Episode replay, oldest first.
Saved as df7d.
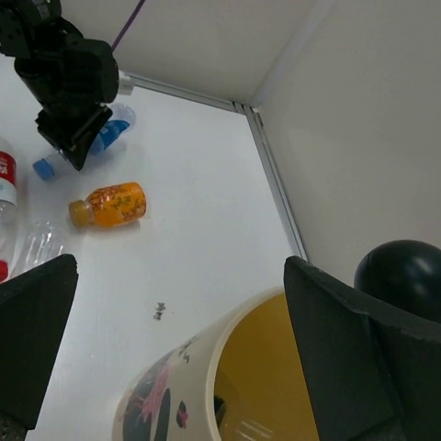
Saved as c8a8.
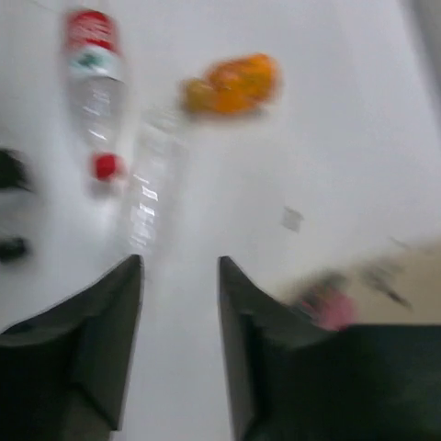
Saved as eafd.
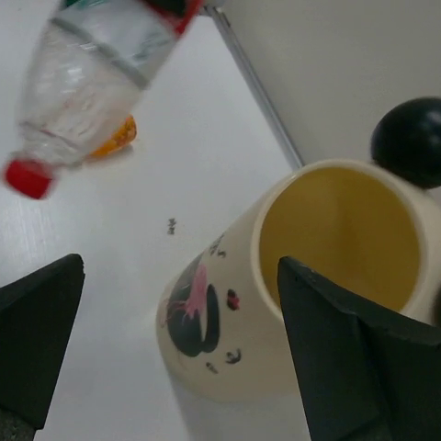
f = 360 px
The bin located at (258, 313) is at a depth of 11.4 inches.
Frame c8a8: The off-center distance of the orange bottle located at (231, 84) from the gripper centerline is 2.0 inches right.
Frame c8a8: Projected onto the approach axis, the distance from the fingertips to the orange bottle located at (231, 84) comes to 12.8 inches.
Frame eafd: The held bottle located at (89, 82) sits 4.5 inches from the gripper's fingertips.
